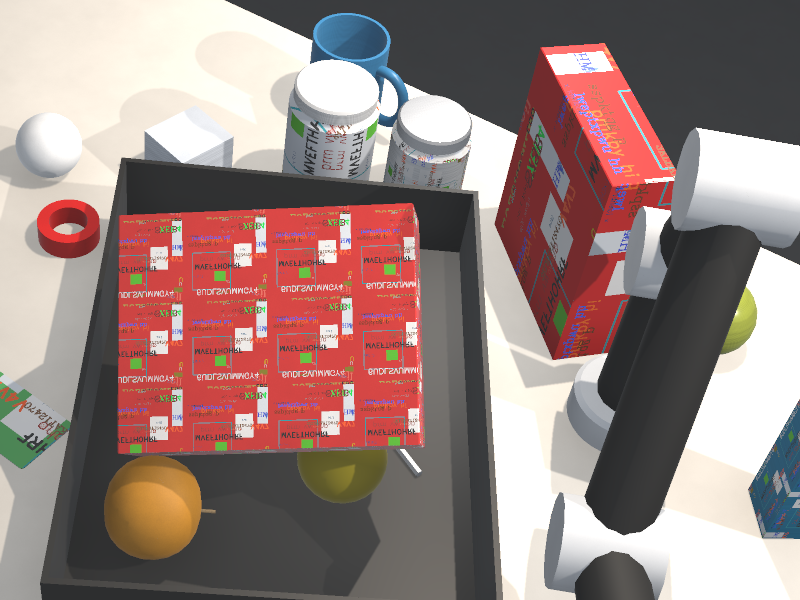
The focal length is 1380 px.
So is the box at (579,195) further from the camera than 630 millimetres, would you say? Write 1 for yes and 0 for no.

1

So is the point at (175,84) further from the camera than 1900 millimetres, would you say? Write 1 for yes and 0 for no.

0

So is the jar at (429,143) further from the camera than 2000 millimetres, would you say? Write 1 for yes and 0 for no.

0

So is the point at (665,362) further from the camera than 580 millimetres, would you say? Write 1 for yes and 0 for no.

1

